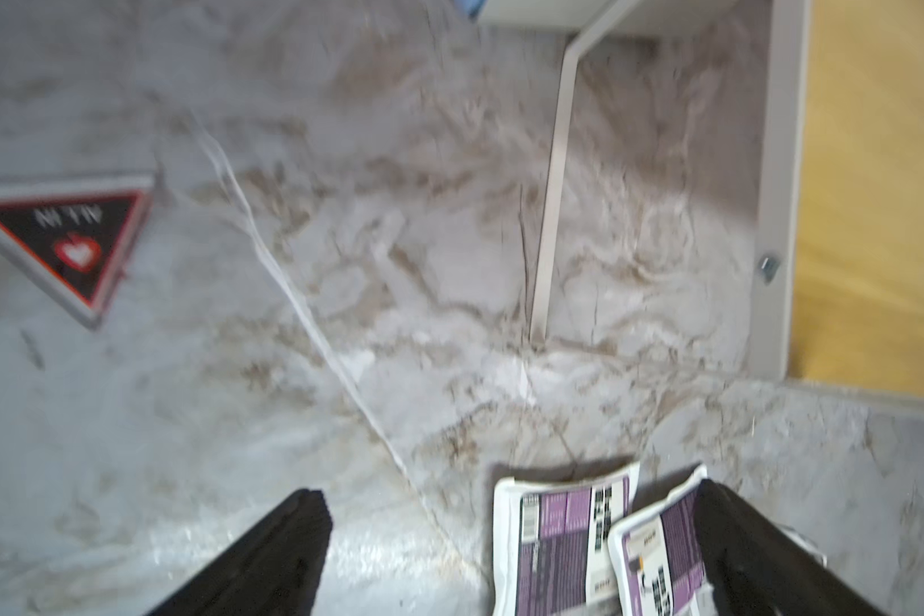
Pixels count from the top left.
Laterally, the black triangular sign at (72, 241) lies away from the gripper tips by 0.20 m to the left.
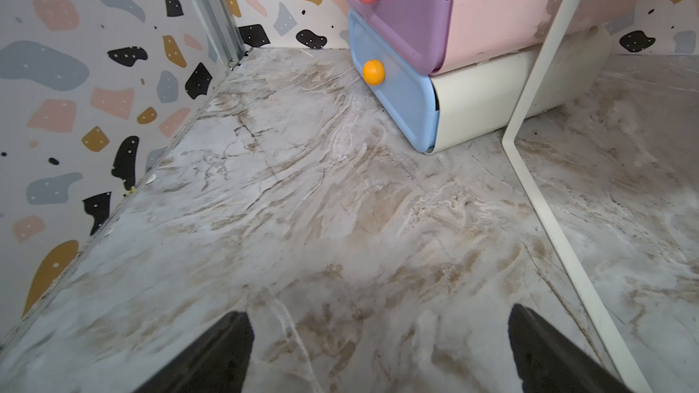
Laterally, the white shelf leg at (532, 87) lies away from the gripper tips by 0.13 m to the right.
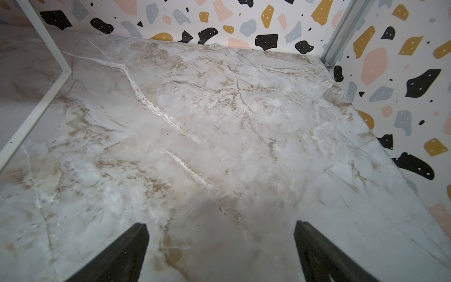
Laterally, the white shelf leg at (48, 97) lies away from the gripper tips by 0.24 m to the left.
